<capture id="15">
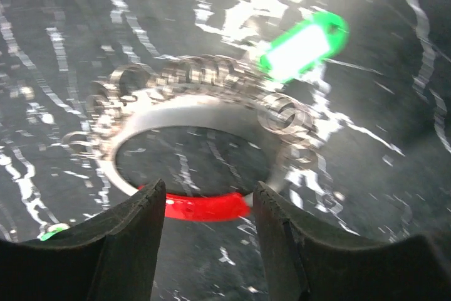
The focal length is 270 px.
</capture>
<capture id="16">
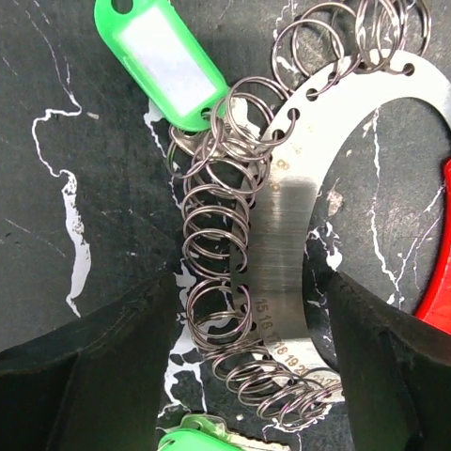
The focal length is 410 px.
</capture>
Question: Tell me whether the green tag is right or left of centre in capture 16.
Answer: left

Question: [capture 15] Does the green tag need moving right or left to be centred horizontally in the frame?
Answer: left

